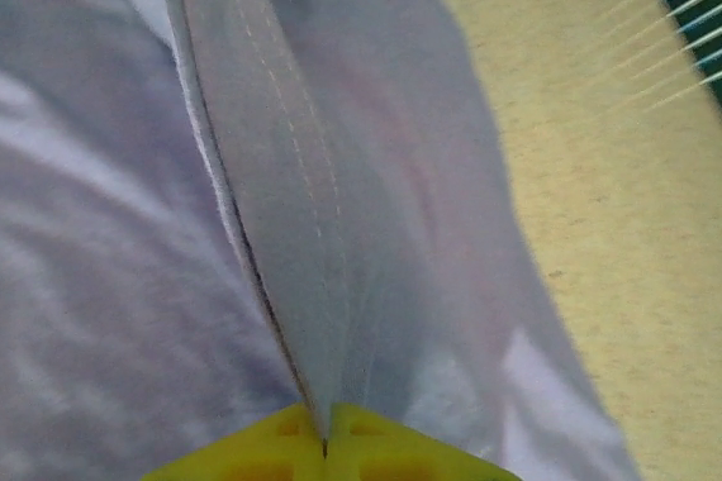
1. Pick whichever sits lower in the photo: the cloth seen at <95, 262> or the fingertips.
The fingertips.
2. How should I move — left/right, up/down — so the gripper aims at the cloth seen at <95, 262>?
Left by 0.070 m; up by 0.001 m.
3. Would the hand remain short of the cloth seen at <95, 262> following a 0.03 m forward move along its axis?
Yep.
